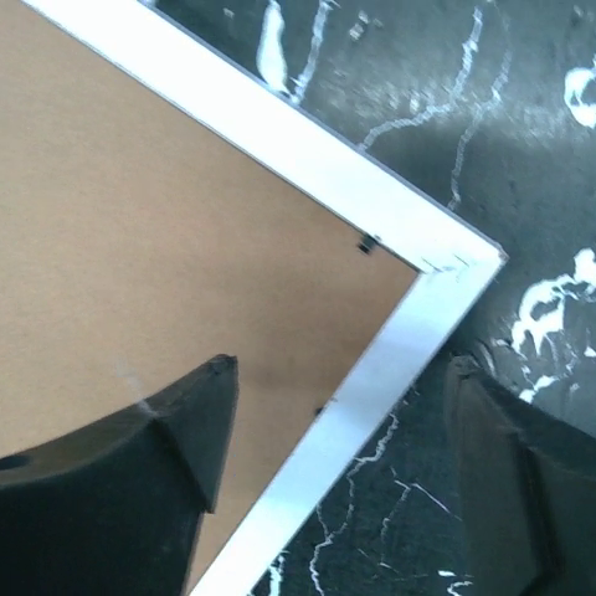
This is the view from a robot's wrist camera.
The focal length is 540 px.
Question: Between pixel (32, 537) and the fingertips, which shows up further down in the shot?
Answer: pixel (32, 537)

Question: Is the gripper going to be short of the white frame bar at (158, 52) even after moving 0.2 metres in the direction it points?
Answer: no

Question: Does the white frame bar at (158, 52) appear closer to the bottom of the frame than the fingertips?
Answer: no

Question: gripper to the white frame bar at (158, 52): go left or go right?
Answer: left

